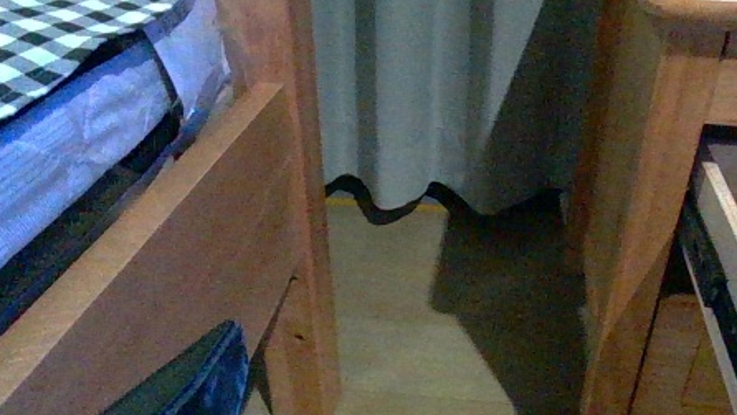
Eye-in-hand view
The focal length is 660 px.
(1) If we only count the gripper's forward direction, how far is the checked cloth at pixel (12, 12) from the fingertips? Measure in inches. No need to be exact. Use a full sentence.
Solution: Along the tool axis, the checked cloth at pixel (12, 12) sits beyond the tool tip by 10 inches.
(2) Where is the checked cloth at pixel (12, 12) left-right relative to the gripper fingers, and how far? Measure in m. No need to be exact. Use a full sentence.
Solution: Lining my fingers up with the checked cloth at pixel (12, 12) takes a sideways move of 0.22 meters to the left.
